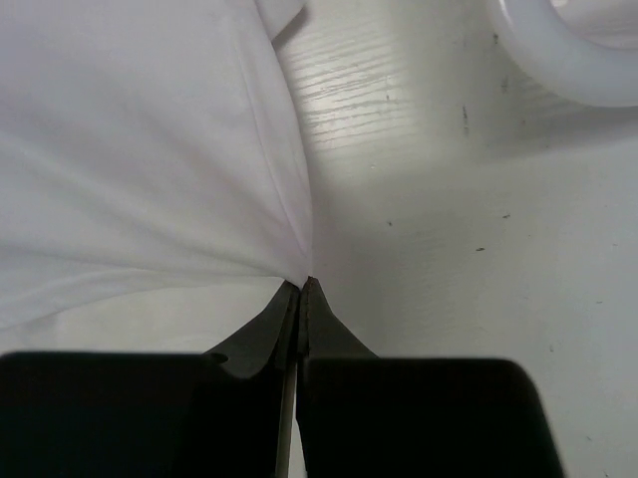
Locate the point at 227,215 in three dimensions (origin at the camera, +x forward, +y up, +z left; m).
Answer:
(0.206, 0.016, 0.048)

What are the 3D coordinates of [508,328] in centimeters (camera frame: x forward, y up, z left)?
(22.3, -4.8, -10.9)

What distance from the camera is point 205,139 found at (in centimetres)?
19.9

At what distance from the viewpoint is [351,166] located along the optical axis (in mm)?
209

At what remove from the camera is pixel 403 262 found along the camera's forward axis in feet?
0.72

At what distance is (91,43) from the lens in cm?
19.5

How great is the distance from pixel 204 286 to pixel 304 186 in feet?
0.28

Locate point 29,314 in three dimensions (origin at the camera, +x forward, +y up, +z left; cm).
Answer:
(23.5, -4.2, 17.7)

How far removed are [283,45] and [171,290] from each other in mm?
151

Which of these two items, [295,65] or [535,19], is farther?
[295,65]

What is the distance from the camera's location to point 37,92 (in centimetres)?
20.1

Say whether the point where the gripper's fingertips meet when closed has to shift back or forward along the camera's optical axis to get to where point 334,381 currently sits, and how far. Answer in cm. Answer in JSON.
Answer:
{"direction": "back", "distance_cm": 11.7}

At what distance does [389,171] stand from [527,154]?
0.235ft

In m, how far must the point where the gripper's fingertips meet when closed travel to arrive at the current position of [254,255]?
0.07

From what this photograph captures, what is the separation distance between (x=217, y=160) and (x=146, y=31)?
0.237 feet

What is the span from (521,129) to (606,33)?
55mm

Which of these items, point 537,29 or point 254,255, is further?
point 254,255

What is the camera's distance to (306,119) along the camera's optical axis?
0.20 meters

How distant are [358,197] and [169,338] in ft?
0.47

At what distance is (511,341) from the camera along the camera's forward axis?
22.5 centimetres

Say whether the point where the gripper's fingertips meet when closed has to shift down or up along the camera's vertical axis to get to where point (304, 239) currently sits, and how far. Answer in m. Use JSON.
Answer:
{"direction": "up", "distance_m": 0.019}

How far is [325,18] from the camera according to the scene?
0.19 metres

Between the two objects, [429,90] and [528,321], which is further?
[528,321]

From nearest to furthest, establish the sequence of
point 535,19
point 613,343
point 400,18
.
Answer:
point 535,19 → point 400,18 → point 613,343

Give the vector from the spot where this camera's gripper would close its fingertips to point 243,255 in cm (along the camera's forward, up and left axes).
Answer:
(6.3, 1.1, 3.5)

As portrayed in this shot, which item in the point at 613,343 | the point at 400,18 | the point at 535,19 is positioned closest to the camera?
the point at 535,19

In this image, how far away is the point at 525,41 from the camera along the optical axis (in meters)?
0.10
